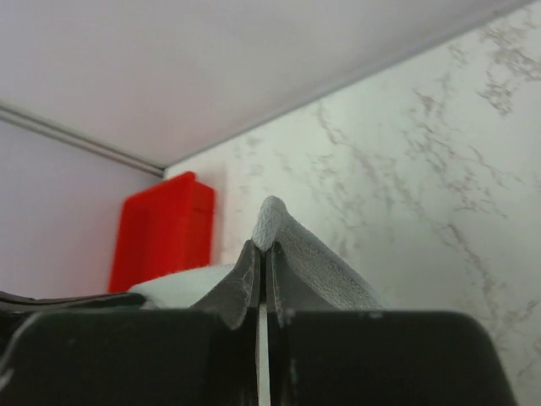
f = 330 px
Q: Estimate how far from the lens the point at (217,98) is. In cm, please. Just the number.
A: 62.1
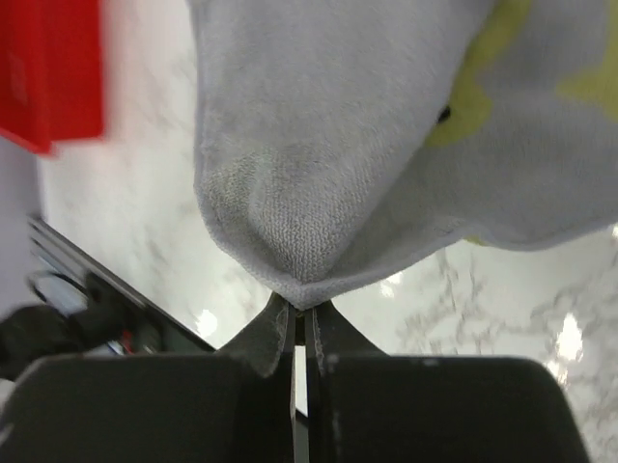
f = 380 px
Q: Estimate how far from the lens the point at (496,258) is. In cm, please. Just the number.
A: 23.6
